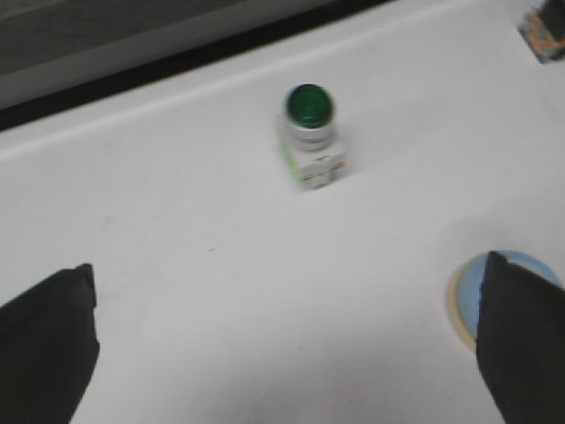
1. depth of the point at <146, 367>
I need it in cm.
29.7
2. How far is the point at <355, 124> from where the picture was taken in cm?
35.0
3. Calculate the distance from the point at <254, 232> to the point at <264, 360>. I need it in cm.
7.5
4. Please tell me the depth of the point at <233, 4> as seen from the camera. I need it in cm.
30.6
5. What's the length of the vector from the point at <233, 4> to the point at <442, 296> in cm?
21.4
